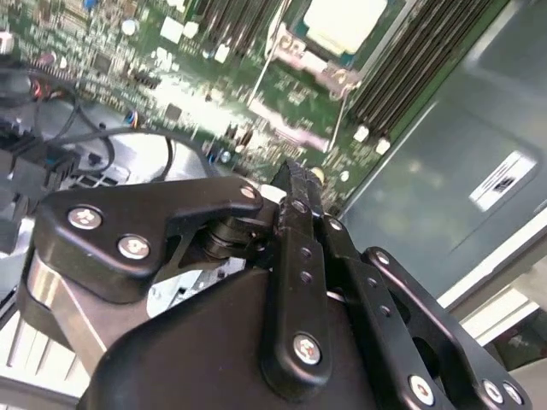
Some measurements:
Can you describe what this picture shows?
A robot gripper is held over a circuit board with memory slots and a processor area, with cables and metal panels around it.
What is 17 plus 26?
17 plus 26 is 43.
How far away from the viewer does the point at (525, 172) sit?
15.7 cm
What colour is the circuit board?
The circuit board is green.
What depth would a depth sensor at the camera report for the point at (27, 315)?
7.7 cm
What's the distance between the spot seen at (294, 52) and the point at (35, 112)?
19.4 cm
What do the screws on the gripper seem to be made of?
They seem to be made of shiny metal.
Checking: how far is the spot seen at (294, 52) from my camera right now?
23.3 cm
